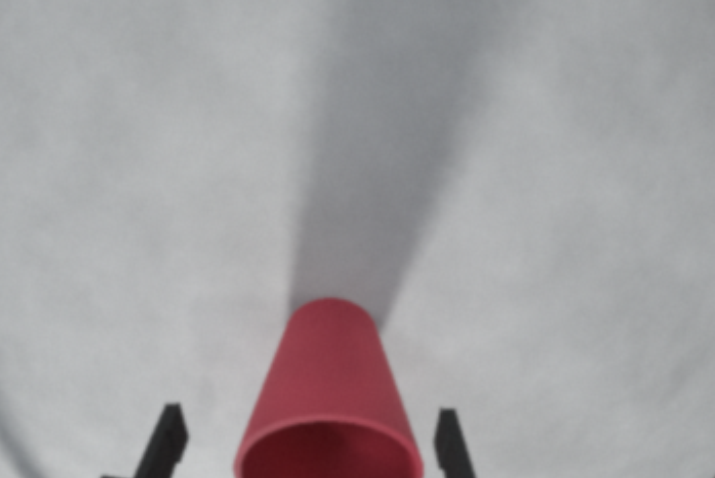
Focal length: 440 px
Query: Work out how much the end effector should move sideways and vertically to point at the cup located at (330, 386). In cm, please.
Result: right: 0.9 cm, then up: 1.4 cm
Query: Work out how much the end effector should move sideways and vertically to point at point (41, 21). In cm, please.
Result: left: 14.2 cm, then up: 17.1 cm
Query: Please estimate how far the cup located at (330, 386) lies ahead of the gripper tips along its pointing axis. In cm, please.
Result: 0.7 cm
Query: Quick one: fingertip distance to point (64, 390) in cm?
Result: 22.8 cm
